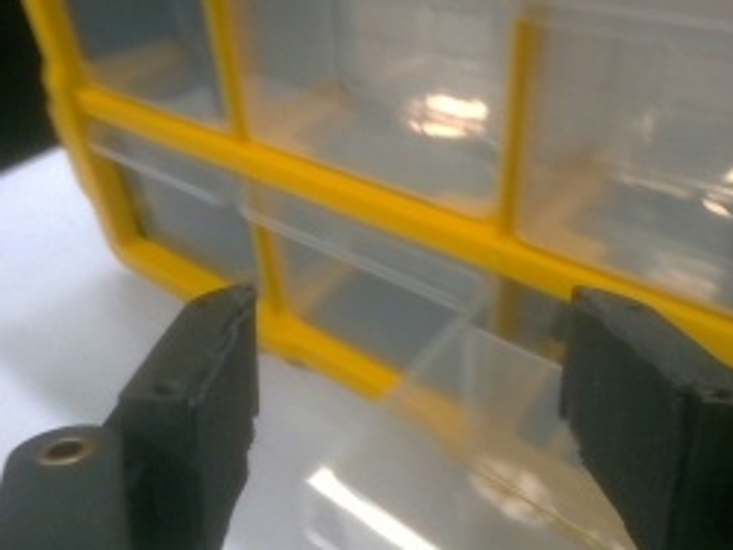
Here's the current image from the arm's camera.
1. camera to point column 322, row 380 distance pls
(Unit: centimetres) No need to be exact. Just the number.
32
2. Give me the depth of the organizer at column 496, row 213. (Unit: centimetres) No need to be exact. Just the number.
20
